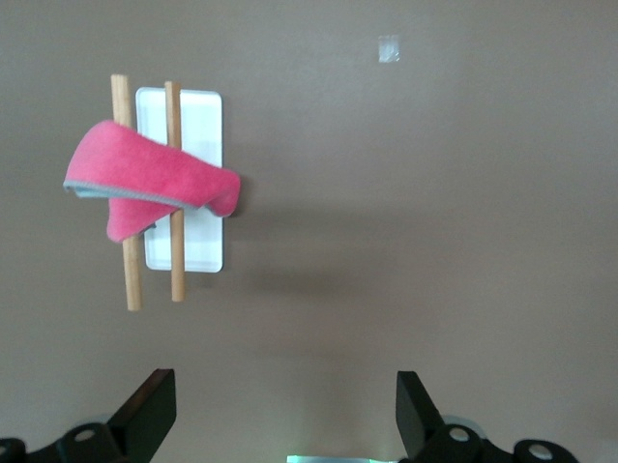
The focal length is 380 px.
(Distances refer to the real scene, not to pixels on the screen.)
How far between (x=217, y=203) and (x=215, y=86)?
15.7 centimetres

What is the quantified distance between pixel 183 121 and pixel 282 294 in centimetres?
27.4

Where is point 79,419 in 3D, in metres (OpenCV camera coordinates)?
(-0.374, 0.306, 0.604)

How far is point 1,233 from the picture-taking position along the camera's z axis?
521mm

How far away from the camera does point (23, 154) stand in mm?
494

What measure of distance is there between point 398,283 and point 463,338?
5.61 inches

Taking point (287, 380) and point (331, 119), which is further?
point (287, 380)

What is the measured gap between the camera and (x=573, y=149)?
50.3 centimetres

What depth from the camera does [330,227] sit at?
52.7cm

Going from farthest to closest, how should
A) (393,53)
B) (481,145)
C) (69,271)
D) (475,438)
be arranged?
(69,271)
(481,145)
(393,53)
(475,438)

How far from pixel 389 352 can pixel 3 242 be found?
1.914ft

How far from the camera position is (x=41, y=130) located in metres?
0.487

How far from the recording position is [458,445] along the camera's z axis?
0.322 ft

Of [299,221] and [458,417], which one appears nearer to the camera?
[299,221]

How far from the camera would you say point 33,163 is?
498mm

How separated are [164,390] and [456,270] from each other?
488 mm

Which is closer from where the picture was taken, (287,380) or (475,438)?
(475,438)

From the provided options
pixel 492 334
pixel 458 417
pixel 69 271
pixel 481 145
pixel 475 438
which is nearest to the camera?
pixel 475 438

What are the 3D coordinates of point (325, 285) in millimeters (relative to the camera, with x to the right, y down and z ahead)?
(24, 79, 549)

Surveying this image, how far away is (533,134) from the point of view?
498mm

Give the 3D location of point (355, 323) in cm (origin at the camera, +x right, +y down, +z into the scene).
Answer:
(7.0, 13.9, 56.6)

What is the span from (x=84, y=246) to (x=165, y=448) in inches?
14.31

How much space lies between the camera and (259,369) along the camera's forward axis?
1.920ft
